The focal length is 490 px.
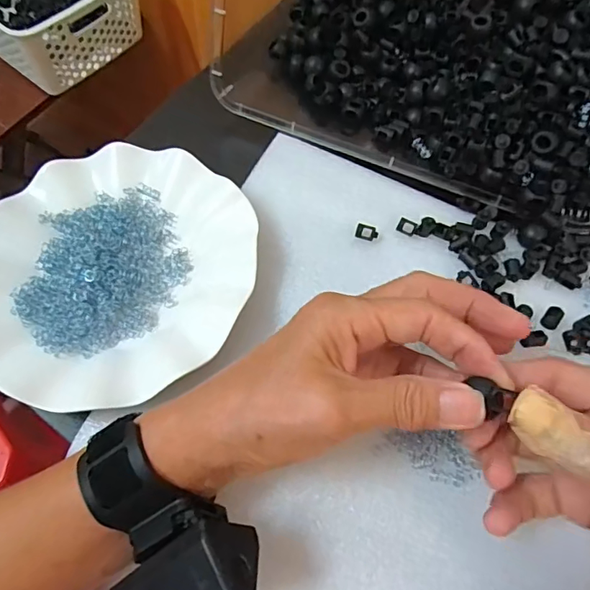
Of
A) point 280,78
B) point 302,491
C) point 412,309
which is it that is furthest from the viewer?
point 280,78

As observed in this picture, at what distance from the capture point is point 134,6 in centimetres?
66.5

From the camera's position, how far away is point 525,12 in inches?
13.61

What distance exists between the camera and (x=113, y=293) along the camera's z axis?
0.975ft

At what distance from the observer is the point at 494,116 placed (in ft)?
1.101

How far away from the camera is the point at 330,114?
1.244 feet

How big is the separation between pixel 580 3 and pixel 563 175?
0.122m

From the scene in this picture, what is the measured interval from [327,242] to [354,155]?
0.075 meters

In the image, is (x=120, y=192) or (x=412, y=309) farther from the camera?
(x=120, y=192)

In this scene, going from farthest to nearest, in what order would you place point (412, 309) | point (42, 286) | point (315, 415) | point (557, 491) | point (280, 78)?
point (280, 78) → point (42, 286) → point (557, 491) → point (412, 309) → point (315, 415)

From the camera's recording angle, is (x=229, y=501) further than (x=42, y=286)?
No

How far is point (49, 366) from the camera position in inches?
10.93

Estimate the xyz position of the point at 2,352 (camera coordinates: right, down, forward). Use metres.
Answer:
(-0.170, 0.034, 0.276)

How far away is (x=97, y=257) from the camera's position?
0.993 feet

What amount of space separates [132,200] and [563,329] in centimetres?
29.1

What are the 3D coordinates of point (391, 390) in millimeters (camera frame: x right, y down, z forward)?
(39, 38, 204)

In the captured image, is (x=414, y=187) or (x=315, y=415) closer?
(x=315, y=415)

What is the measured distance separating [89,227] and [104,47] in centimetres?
48.5

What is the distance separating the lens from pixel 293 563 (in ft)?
0.838

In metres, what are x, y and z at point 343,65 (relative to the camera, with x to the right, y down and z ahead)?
(0.036, -0.175, 0.372)

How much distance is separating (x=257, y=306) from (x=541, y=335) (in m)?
0.173

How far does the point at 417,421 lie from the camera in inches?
8.07

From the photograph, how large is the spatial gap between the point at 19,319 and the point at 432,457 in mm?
254
